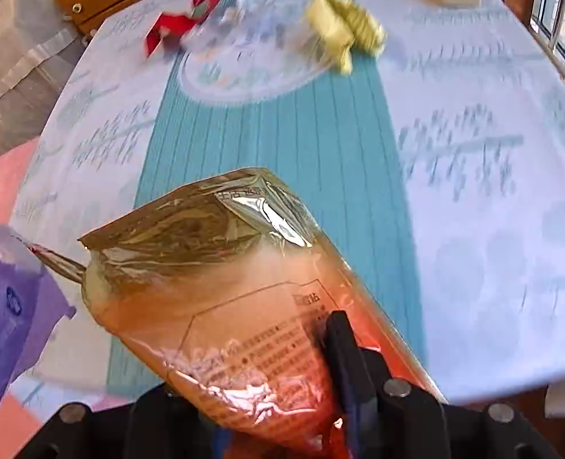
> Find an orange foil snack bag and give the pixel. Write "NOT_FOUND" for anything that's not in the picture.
(238,286)
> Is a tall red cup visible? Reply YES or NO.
NO
